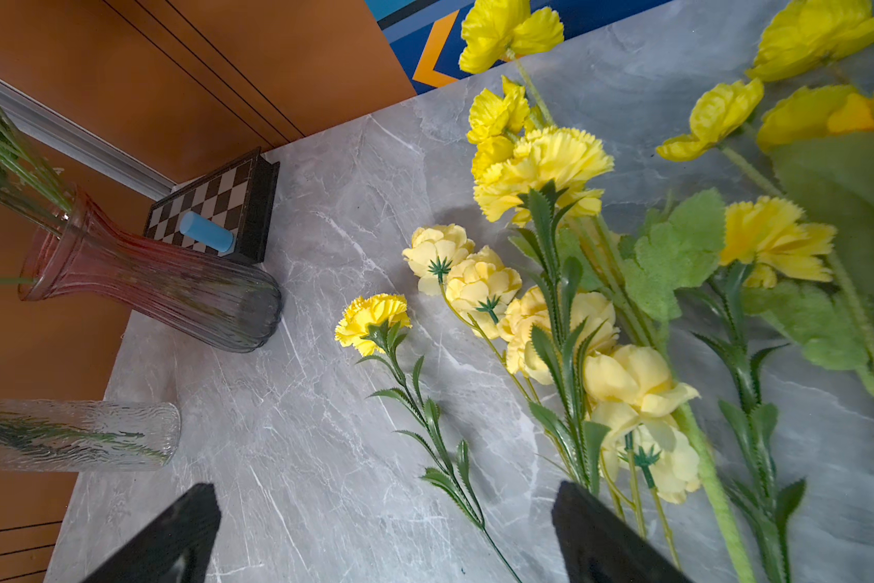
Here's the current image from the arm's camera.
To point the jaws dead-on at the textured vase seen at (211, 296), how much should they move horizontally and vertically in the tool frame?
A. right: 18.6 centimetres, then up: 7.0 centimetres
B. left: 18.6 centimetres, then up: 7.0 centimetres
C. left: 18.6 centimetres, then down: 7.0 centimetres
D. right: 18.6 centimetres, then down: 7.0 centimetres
C.

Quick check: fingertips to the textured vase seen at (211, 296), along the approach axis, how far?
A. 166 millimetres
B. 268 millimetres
B.

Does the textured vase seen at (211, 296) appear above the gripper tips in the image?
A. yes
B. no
A.

